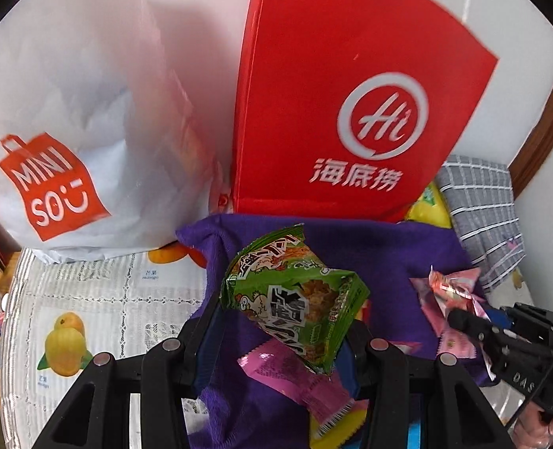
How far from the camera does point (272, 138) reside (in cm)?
17.8

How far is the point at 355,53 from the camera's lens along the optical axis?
0.416ft

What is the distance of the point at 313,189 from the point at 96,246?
0.695 ft

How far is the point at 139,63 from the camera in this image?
0.10 metres

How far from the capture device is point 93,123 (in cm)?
9.8

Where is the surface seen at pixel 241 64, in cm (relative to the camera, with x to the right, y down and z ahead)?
(-3.0, -14.3, 18.2)

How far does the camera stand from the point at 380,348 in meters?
0.07

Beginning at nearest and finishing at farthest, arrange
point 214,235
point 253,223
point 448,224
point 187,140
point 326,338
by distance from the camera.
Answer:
point 326,338, point 187,140, point 214,235, point 253,223, point 448,224

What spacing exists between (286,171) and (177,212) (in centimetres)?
10.3

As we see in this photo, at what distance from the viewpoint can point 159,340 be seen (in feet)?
0.57

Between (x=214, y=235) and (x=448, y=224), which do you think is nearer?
(x=214, y=235)

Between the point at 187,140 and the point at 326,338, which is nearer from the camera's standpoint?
the point at 326,338

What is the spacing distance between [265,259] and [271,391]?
0.439 ft

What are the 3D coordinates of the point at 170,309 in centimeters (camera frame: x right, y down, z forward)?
(-9.5, 7.5, 19.3)

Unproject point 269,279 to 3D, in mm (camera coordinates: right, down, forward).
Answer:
(-2, 20, 87)

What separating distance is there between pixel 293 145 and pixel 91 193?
0.517 ft

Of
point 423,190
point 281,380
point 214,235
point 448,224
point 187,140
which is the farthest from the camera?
point 448,224

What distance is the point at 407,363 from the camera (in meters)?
0.06

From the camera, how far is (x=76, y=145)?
4.07 inches

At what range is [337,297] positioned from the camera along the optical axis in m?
0.08

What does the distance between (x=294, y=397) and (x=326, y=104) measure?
0.22 metres

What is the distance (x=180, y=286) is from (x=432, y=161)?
0.28 m
